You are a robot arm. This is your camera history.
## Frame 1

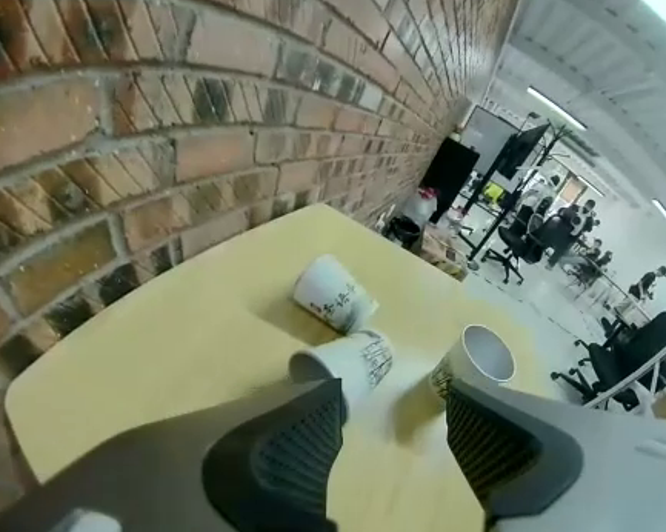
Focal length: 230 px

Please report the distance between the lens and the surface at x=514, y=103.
279.1cm
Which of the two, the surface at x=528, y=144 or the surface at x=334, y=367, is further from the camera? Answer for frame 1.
the surface at x=528, y=144
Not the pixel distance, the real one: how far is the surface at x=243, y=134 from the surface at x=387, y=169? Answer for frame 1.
78.2cm
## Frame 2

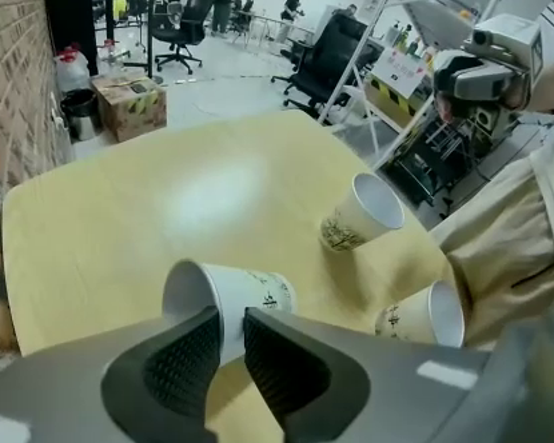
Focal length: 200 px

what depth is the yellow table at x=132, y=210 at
19.6cm
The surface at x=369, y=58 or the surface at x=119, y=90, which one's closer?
the surface at x=119, y=90
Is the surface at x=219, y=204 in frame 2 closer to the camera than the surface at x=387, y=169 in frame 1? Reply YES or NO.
YES
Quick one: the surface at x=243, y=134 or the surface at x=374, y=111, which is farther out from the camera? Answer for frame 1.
the surface at x=374, y=111
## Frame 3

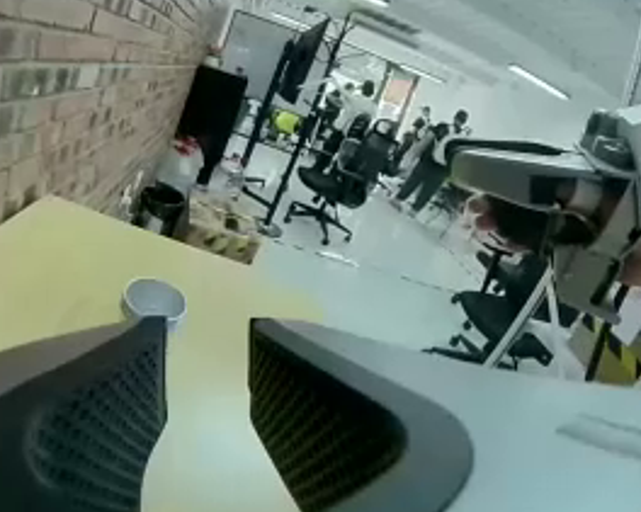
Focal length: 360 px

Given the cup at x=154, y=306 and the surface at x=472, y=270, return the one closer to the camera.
the cup at x=154, y=306
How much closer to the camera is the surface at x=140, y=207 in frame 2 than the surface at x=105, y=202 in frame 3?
99.8cm
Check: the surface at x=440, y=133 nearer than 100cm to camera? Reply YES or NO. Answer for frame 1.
NO
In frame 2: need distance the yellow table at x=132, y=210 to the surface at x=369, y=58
212.2cm
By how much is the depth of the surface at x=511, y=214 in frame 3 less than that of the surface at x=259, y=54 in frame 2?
304.3cm
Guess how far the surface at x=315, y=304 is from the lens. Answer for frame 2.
22.9cm
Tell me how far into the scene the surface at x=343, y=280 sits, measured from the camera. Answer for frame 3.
278.4cm
